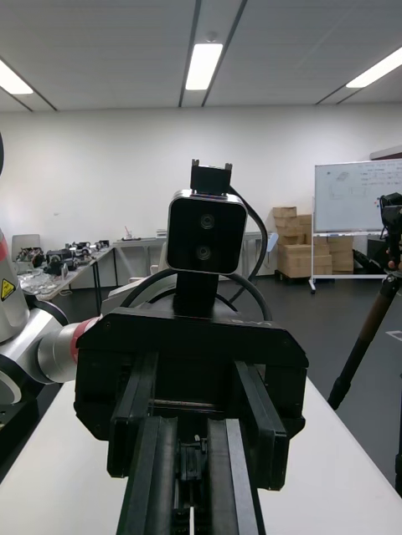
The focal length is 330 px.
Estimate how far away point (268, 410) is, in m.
0.12
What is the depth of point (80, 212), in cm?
480.1
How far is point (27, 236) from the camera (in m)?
4.50
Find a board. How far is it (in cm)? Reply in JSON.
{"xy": [353, 196], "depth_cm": 432.1}
